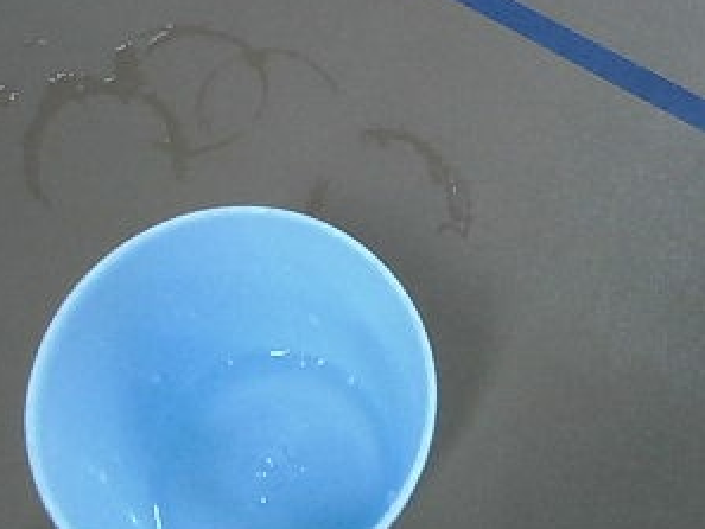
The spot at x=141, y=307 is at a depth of 24.0 cm.
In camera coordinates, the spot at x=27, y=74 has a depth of 33.9 cm.
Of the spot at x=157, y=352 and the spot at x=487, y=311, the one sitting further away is the spot at x=487, y=311.
